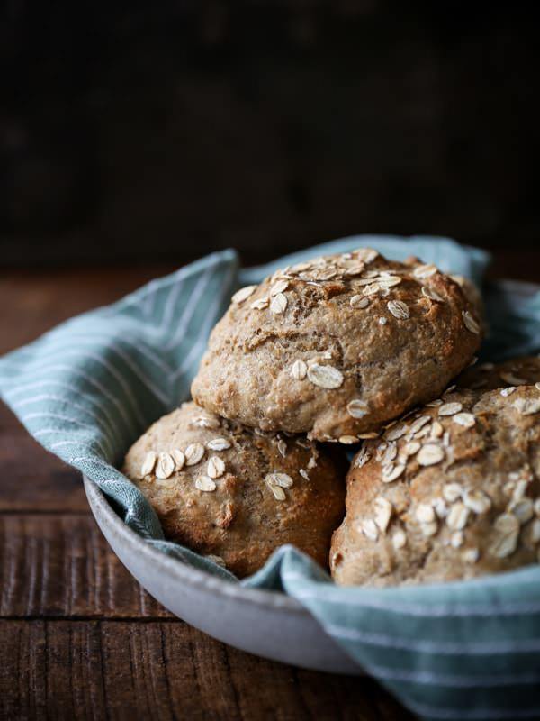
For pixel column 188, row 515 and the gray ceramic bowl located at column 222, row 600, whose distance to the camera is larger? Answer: Pixel column 188, row 515
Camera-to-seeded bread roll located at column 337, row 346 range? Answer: 17 inches
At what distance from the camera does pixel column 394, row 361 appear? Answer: 17 inches
